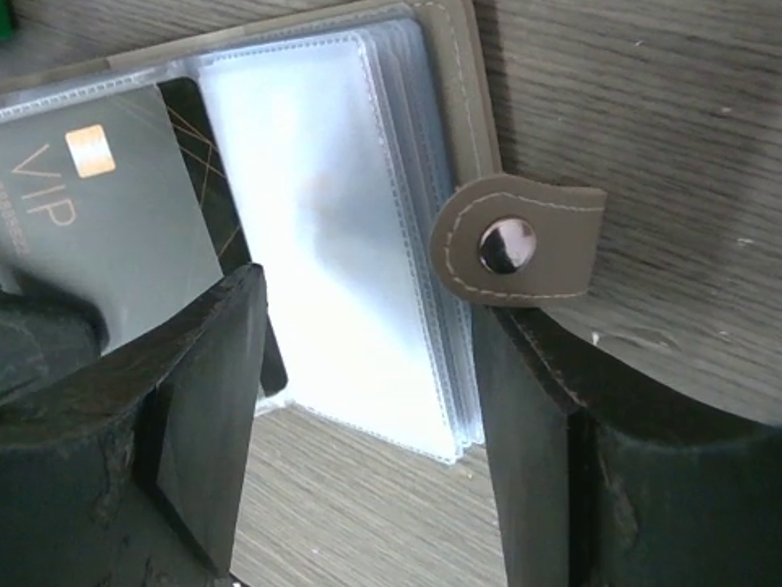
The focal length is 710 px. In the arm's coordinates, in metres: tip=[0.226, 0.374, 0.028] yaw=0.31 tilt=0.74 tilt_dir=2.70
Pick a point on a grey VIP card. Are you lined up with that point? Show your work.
Grey VIP card: at (70, 173)
Going straight down, the gripper lands at: (378, 281)
Offset right in the image ≈ -0.071 m
Offset up in the image ≈ 0.018 m
Image right, in the arm's axes = (cos(yaw), sin(yaw)) = (cos(0.31), sin(0.31)) = (0.952, 0.305)
Image up, in the arm's axes = (-sin(yaw), cos(yaw)) = (-0.305, 0.952)
Move = offset right × image right + offset up × image up = -0.071 × (0.952, 0.305) + 0.018 × (-0.305, 0.952) = (-0.073, -0.005) m
New position = tip + move = (0.226, 0.374) + (-0.073, -0.005) = (0.153, 0.369) m
Length of the move = √((-0.073)² + (-0.005)²) = 0.073 m
Lined up (within 0.02 m)? 0.073 ≥ 0.02, so no
